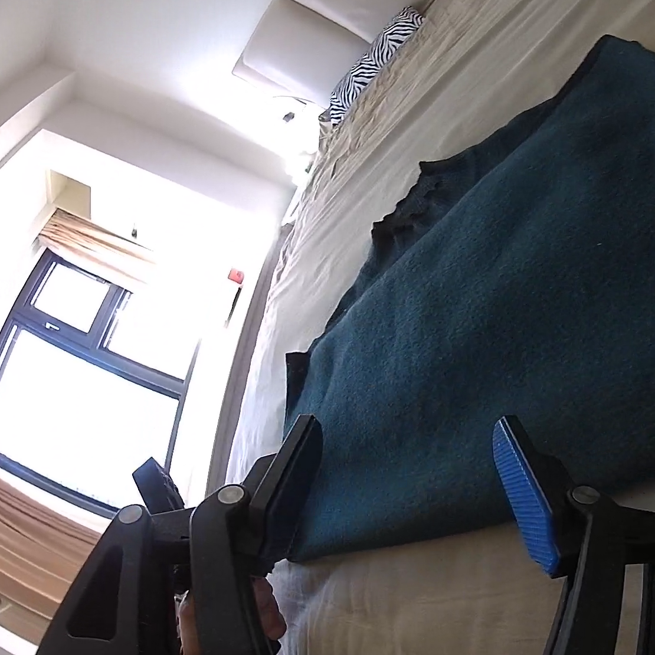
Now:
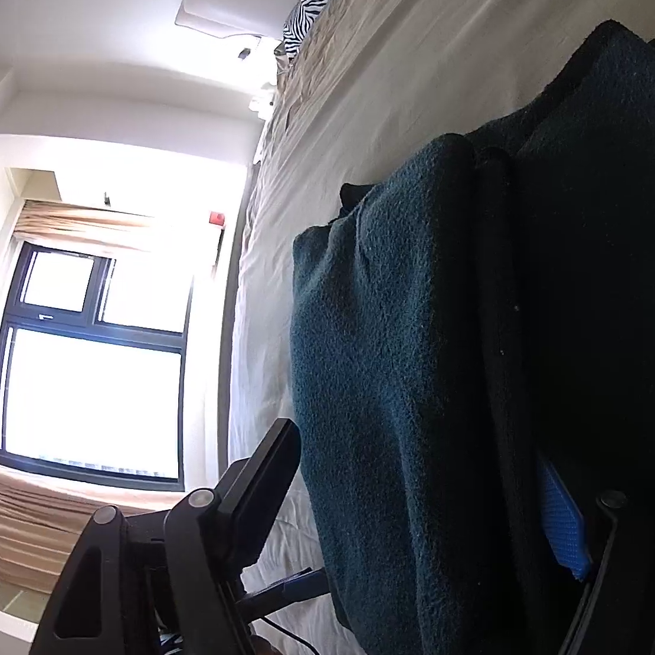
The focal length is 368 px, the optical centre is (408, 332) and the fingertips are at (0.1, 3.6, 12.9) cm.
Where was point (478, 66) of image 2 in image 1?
[529, 82]
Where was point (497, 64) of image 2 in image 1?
[540, 80]
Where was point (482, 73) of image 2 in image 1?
[532, 85]
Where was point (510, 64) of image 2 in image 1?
[550, 79]
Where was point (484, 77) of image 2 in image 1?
[531, 89]
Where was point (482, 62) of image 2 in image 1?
[531, 79]
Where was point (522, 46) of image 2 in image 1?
[559, 67]
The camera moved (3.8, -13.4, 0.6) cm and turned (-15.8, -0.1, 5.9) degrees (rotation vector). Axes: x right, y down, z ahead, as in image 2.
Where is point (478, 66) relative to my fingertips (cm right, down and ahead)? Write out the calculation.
In image 1: (529, 82)
Lens distortion: too large to triangulate
Depth by eye ≈ 19.1 cm
Right of the camera ≈ 4.6 cm
Down from the camera ≈ -17.4 cm
From the fingertips = (right, down, depth) - fingertips = (4.6, -17.4, 19.1) - (0.1, 3.6, 12.9) = (4.5, -21.0, 6.2) cm
Between the fingers? no
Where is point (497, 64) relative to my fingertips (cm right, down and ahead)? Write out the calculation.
In image 1: (540, 80)
Lens distortion: too large to triangulate
Depth by eye ≈ 17.7 cm
Right of the camera ≈ 5.5 cm
Down from the camera ≈ -16.5 cm
From the fingertips = (right, down, depth) - fingertips = (5.5, -16.5, 17.7) - (0.1, 3.6, 12.9) = (5.4, -20.1, 4.8) cm
Between the fingers? no
